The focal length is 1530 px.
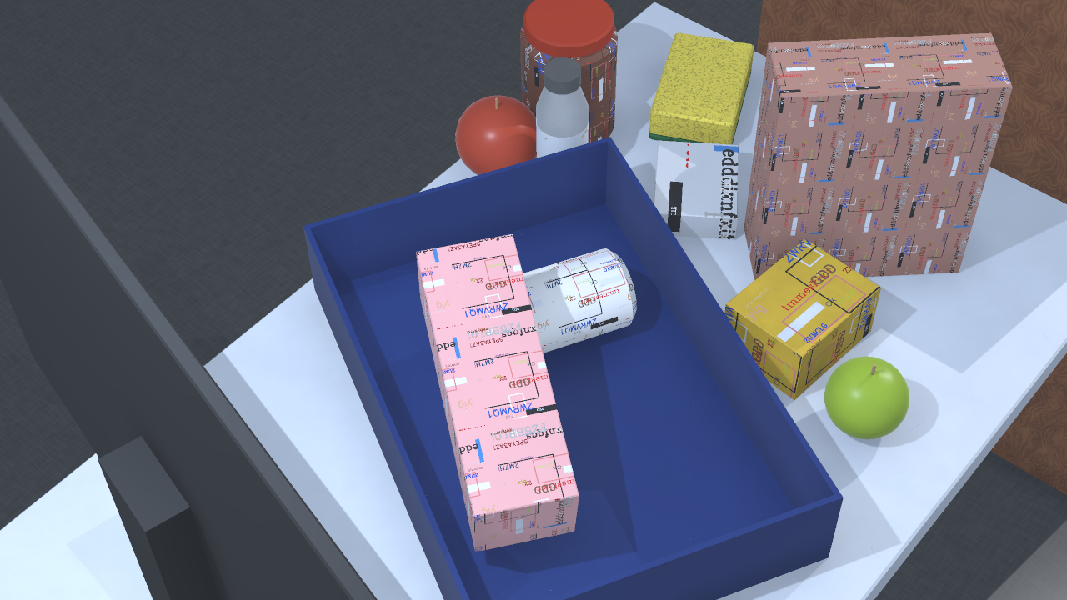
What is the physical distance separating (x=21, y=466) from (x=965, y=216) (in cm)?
124.5

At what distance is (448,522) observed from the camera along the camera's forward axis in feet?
3.576

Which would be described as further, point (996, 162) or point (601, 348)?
point (996, 162)

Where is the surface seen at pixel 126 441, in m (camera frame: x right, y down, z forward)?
(-0.233, 0.081, 0.877)

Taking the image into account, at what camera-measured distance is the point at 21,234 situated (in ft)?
2.769

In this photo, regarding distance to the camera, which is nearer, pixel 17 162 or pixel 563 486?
pixel 17 162

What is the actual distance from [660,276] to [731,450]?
0.539 ft

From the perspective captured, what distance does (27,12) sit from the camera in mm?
2511

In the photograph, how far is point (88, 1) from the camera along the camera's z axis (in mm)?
2529

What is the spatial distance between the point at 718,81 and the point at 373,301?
37.2 cm

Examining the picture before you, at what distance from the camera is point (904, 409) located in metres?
1.109

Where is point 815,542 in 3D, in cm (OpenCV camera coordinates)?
(19.3, 16.6, 104.6)

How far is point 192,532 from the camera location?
78.6cm

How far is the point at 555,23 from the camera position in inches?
49.89

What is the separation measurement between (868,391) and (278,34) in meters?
1.594

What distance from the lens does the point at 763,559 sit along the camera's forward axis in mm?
1033

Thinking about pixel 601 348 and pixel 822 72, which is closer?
pixel 822 72

